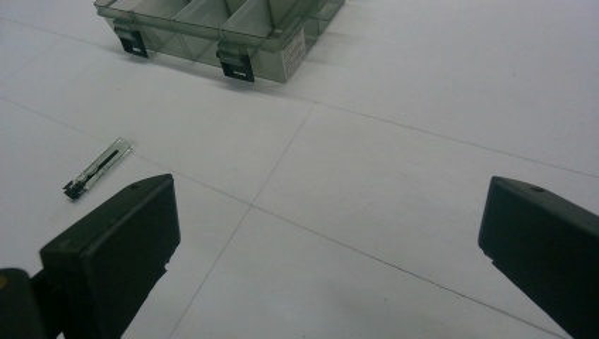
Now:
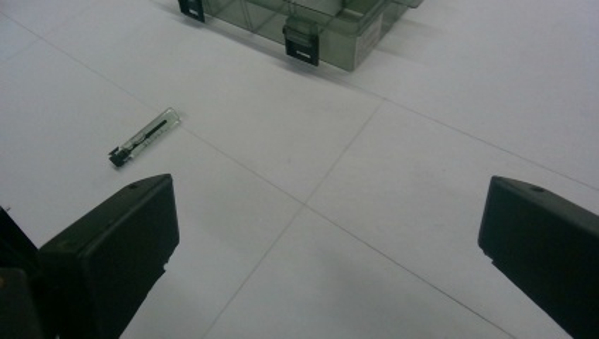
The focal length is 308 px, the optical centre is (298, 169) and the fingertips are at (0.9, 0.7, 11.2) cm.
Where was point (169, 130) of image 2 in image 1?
[121, 159]
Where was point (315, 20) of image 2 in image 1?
[244, 42]
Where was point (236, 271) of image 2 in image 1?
[194, 276]
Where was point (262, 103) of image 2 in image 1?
[206, 122]
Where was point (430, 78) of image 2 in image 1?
[354, 79]
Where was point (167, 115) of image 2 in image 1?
[118, 144]
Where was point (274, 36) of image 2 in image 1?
[213, 61]
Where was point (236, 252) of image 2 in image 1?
[192, 258]
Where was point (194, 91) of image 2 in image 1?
[142, 120]
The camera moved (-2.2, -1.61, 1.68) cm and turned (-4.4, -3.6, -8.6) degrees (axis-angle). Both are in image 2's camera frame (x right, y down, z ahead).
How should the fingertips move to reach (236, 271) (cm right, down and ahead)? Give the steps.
Match in image 1: (194, 276)
Lens distortion: small
Corrected for the turn = (194, 276) rotated by (4.4, 3.6, 8.6) degrees = (205, 234)
Parallax in y = 234 - 271 = -37 px
Pixels from centre = 234 - 169 = 65 px
Depth = (focal length * move down - pixels from centre * move ahead) / parallax = (308 * (-1.61) - 65 * 1.68) / (-37) = (-495.88 - 109.2) / (-37) = -605.08 / (-37) = 16.4 cm
Right of the camera = (x - centre x) * depth / focal length = (236 - 298) * 16.4 / 308 = -3.3 cm
Down from the camera = (y - centre y) * depth / focal length = (271 - 169) * 16.4 / 308 = 5.4 cm
From the fingertips = (right, down, depth) - fingertips = (-3.3, 5.4, 16.4) - (0.9, 0.7, 11.2) = (-4.2, 4.7, 5.2) cm
Between the fingers? no
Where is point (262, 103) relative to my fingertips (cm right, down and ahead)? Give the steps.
Match in image 1: (206, 122)
Lens distortion: small
Corrected for the turn = (206, 122) rotated by (4.4, 3.6, 8.6) degrees = (235, 87)
Parallax in x = 235 - 262 = -27 px
Pixels from centre = 235 - 298 = -63 px
Depth = (focal length * move right - pixels from centre * move ahead) / parallax = (308 * (-2.2) - (-63) * 1.68) / (-27) = (-677.6 - (-105.84)) / (-27) = -571.76 / (-27) = 21.2 cm
Right of the camera = (x - centre x) * depth / focal length = (262 - 298) * 21.2 / 308 = -2.5 cm
Down from the camera = (y - centre y) * depth / focal length = (103 - 169) * 21.2 / 308 = -4.5 cm
From the fingertips = (right, down, depth) - fingertips = (-2.5, -4.5, 21.2) - (0.9, 0.7, 11.2) = (-3.4, -5.2, 10.0) cm
Between the fingers? no
